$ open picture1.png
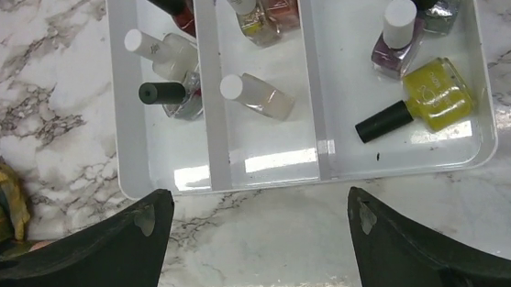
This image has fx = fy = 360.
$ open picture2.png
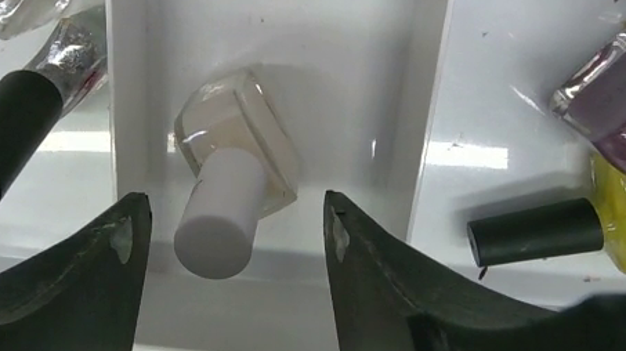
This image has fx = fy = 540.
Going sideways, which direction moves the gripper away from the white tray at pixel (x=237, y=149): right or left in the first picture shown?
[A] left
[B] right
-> B
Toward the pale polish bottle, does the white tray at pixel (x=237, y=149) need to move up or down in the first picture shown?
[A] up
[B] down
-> A
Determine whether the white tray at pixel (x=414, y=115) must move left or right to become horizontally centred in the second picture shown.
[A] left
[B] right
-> A
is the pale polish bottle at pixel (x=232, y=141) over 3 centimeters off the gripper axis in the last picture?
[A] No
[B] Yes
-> A
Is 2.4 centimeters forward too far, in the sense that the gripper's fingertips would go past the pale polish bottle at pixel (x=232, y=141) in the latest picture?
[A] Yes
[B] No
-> A
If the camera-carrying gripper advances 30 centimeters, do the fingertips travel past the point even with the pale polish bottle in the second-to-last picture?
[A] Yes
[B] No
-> A
